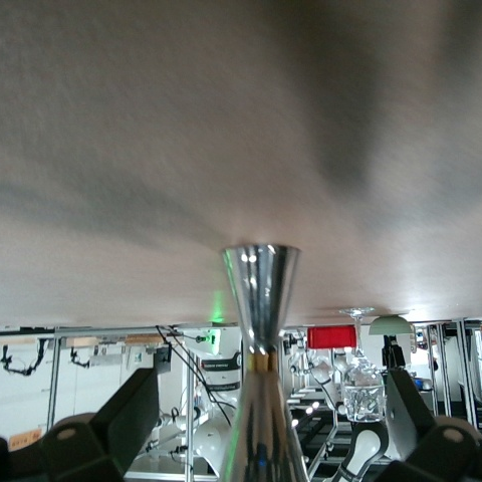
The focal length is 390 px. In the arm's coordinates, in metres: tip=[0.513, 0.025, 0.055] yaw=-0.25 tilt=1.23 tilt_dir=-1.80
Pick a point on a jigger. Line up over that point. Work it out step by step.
Jigger: pixel (264, 451)
Going straight down, the gripper lands at: (272, 392)
Gap right in the picture ≈ -0.005 m
Gap up in the picture ≈ -0.002 m
Picture right, in the arm's axes = (cos(yaw), sin(yaw)) = (cos(-0.25), sin(-0.25)) = (0.969, -0.247)
Picture up, in the arm's axes = (-sin(yaw), cos(yaw)) = (0.247, 0.969)
Move = gap right · picture right + gap up · picture up = -0.005 · (0.969, -0.247) + (-0.002) · (0.247, 0.969) = (-0.005, -0.001) m
New position = tip + move = (0.513, 0.025) + (-0.005, -0.001) = (0.508, 0.024) m
Length of the move = √((-0.005)² + (-0.001)²) = 0.005 m
Already lined up (within 0.02 m)? 0.005 < 0.02, so yes
